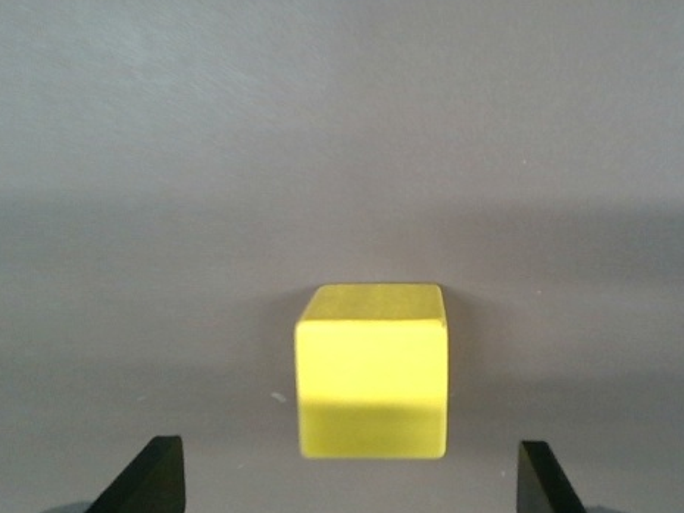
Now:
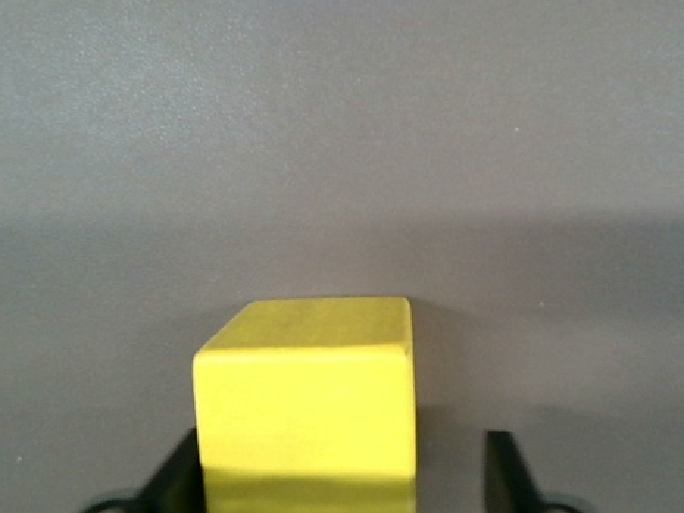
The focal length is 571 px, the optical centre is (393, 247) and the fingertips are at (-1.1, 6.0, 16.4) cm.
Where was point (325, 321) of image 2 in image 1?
[383, 301]
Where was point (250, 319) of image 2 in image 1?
[327, 299]
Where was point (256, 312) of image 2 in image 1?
[329, 293]
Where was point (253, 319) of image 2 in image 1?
[329, 299]
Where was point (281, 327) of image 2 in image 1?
[352, 305]
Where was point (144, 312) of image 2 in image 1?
[241, 291]
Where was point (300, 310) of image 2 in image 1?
[362, 293]
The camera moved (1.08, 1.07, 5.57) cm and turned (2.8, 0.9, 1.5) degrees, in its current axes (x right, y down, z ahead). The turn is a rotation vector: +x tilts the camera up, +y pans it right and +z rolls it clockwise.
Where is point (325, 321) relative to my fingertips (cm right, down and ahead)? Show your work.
In image 1: (383, 301)
Lens distortion: small
With the camera's turn undone = (383, 301) rotated by (-2.8, -0.9, -1.5) degrees = (376, 330)
Shift in x = 376 - 325 = 51 px
Pixels from centre = 376 - 393 = -17 px
Depth = (focal length * move right - pixels from centre * move ahead) / shift = (571 * 1.08 - (-17) * 5.57) / 51 = (616.68 - (-94.69)) / 51 = 711.37 / 51 = 13.9 cm
Right of the camera = (x - centre x) * depth / focal length = (325 - 393) * 13.9 / 571 = -1.7 cm
Down from the camera = (y - centre y) * depth / focal length = (321 - 247) * 13.9 / 571 = 1.8 cm
Offset = (right, down, depth) - fingertips = (-1.7, 1.8, 13.9) - (-1.1, 6.0, 16.4) = (-0.6, -4.2, -2.5) cm
Between the fingers? no
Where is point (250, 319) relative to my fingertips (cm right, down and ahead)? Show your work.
In image 1: (327, 299)
Lens distortion: small
With the camera's turn undone = (327, 299) rotated by (-2.8, -0.9, -1.5) degrees = (319, 329)
Shift in x = 319 - 250 = 69 px
Pixels from centre = 319 - 393 = -74 px
Depth = (focal length * move right - pixels from centre * move ahead) / shift = (571 * 1.08 - (-74) * 5.57) / 69 = (616.68 - (-412.18)) / 69 = 1028.86 / 69 = 14.9 cm
Right of the camera = (x - centre x) * depth / focal length = (250 - 393) * 14.9 / 571 = -3.7 cm
Down from the camera = (y - centre y) * depth / focal length = (319 - 247) * 14.9 / 571 = 1.9 cm
Offset = (right, down, depth) - fingertips = (-3.7, 1.9, 14.9) - (-1.1, 6.0, 16.4) = (-2.6, -4.1, -1.5) cm
Between the fingers? no
